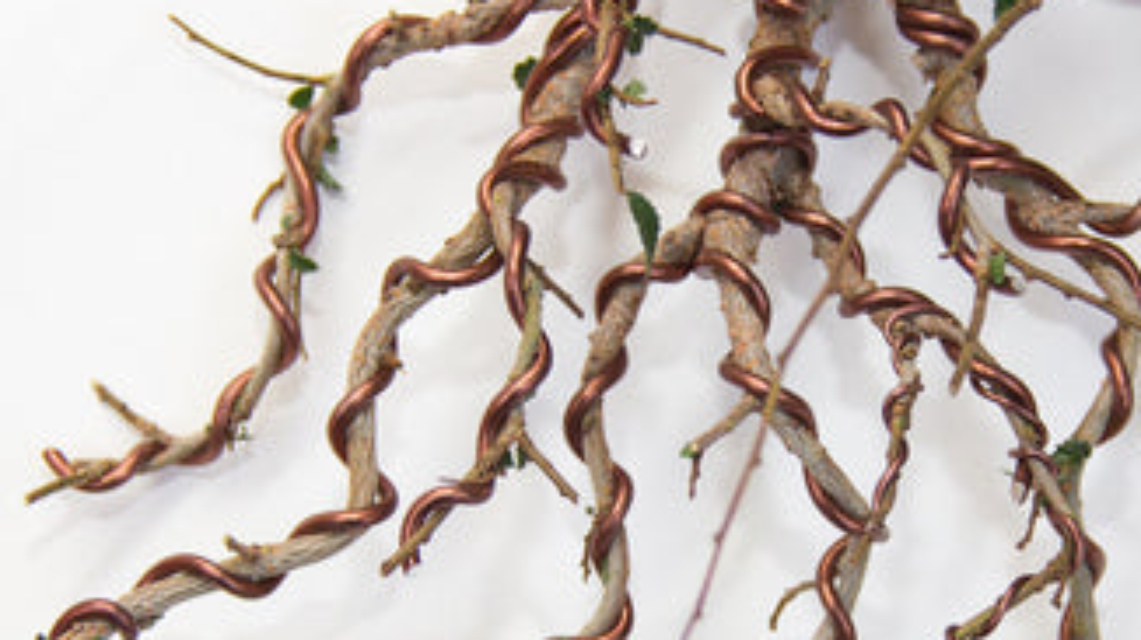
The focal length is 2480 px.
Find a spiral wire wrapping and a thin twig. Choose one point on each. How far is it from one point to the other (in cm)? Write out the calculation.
Spiral wire wrapping: pixel (778, 403), depth ≈ 40.9 cm
Thin twig: pixel (246, 61), depth ≈ 44.5 cm
Difference in the image plane ≈ 11.4 cm
Depth difference = 44.5 - 40.9 = 3.6 cm
Distance = √(difference in the image plane² + depth difference²) = √(11.4² + 3.6²) = 12.0 cm
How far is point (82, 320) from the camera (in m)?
0.451
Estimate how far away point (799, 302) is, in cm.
45.7
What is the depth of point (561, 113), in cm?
42.2
